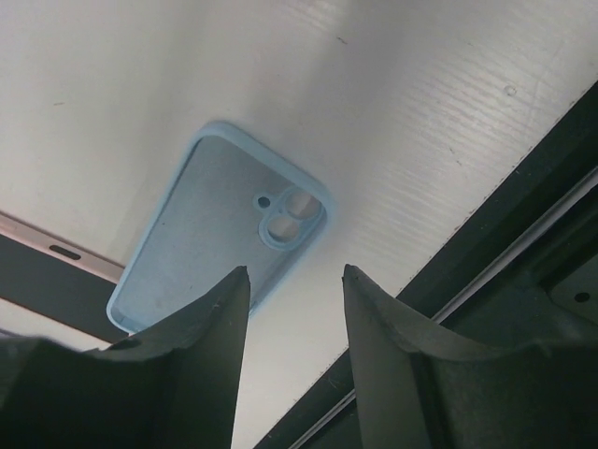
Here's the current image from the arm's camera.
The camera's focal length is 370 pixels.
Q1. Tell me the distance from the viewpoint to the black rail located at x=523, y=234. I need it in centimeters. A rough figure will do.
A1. 17 centimeters

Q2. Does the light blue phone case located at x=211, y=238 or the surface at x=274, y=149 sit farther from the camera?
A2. The light blue phone case located at x=211, y=238

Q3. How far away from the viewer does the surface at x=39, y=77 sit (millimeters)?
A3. 171 millimeters

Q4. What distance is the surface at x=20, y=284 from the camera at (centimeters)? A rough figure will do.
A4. 25 centimeters

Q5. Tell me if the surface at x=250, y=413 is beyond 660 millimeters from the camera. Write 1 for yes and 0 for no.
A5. 0

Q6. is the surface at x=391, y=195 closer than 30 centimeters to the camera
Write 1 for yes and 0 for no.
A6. 1

